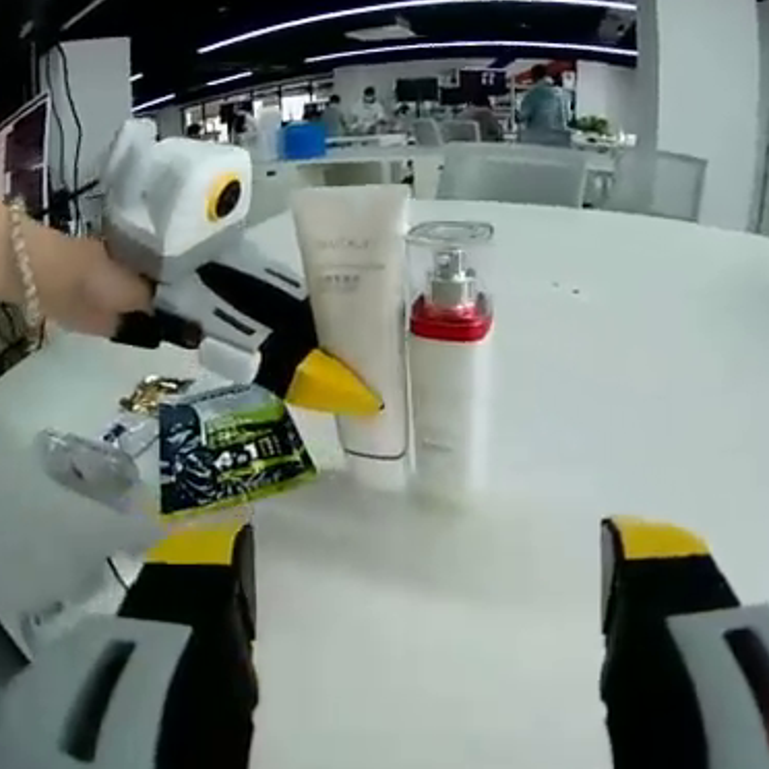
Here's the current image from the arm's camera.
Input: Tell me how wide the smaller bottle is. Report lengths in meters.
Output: 0.039 m.
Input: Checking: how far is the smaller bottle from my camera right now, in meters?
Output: 0.201 m.
